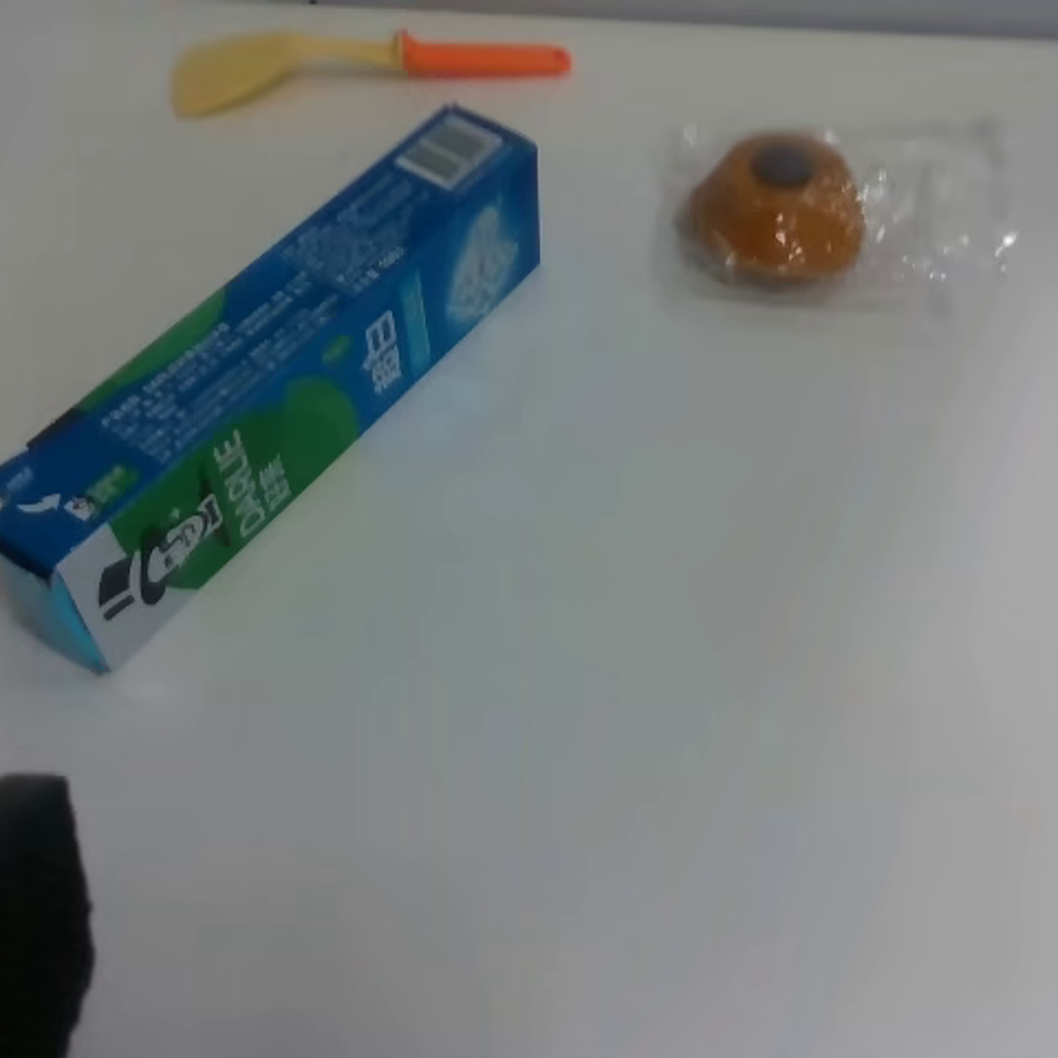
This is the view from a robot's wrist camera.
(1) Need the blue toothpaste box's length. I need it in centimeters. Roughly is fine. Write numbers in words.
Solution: twenty-four centimetres
